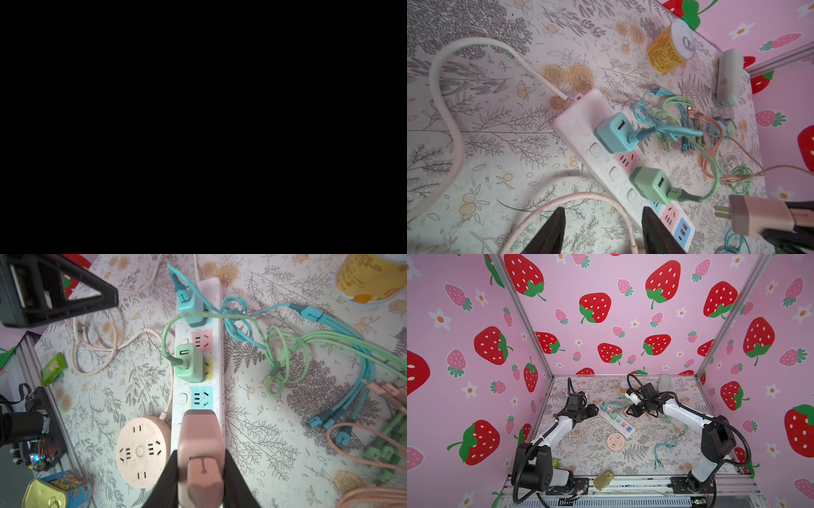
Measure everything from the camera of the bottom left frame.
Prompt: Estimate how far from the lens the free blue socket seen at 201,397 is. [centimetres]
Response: About 21.0cm.

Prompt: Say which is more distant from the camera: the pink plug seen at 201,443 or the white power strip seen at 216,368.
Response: That's the white power strip.

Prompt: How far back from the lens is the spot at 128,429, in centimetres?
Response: 24.4cm.

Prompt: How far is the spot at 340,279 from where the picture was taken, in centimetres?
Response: 19.0cm, roughly.

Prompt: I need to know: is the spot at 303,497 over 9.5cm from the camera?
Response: Yes

